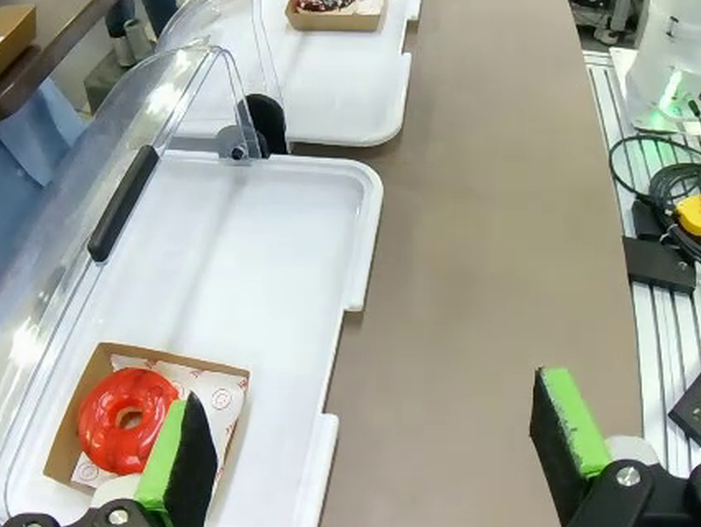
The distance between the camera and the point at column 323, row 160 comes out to 61 centimetres.
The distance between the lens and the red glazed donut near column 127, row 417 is 45 centimetres.
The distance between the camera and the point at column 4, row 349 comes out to 31 centimetres.
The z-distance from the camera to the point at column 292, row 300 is 54 centimetres.
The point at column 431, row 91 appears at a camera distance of 72 centimetres.
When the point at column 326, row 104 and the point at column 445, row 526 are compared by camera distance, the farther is the point at column 326, row 104.
